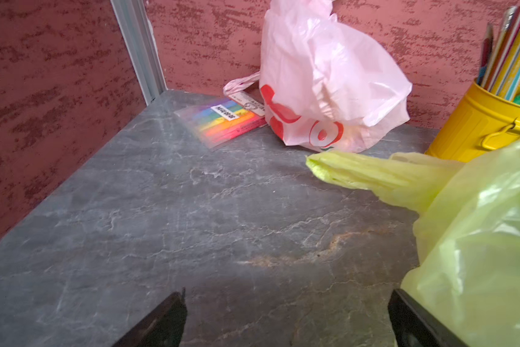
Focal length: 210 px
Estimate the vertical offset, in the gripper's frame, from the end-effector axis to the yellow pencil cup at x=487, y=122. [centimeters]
It's 3.7 centimeters up.
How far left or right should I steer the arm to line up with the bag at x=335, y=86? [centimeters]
About 3.3 centimeters to the right.
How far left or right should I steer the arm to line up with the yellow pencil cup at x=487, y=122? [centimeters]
About 24.0 centimeters to the right.
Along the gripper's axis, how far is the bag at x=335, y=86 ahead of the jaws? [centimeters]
Approximately 9.4 centimeters.
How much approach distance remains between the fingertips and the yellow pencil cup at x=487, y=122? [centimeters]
About 18.9 centimeters, forward only.
